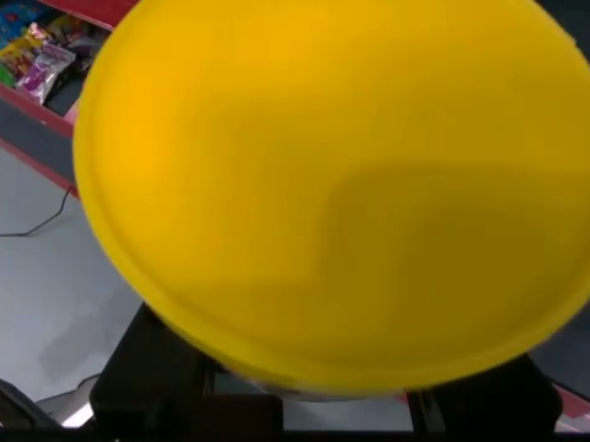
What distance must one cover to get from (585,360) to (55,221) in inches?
55.98

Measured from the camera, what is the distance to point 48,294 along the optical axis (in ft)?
4.043

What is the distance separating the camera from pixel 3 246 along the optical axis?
1.296 metres

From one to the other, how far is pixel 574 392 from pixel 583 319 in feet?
0.379

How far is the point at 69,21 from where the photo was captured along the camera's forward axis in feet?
3.258

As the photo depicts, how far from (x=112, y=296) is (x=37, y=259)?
305 millimetres

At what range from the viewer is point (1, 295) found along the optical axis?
4.056 ft

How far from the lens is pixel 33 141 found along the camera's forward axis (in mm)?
1314

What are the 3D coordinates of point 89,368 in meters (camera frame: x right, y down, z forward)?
(-0.600, 0.433, 1.142)

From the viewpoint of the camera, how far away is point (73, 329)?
1188 millimetres

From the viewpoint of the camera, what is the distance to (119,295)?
1216 mm

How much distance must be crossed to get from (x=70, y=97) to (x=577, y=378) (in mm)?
1078

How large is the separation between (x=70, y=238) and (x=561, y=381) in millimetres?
1322

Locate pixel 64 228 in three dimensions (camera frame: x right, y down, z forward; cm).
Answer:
(-76.7, 2.7, 129.9)

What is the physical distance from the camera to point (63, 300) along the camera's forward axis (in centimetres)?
122.3

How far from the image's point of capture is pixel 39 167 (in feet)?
4.278

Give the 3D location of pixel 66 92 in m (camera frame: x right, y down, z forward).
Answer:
(-0.523, -0.295, 0.895)
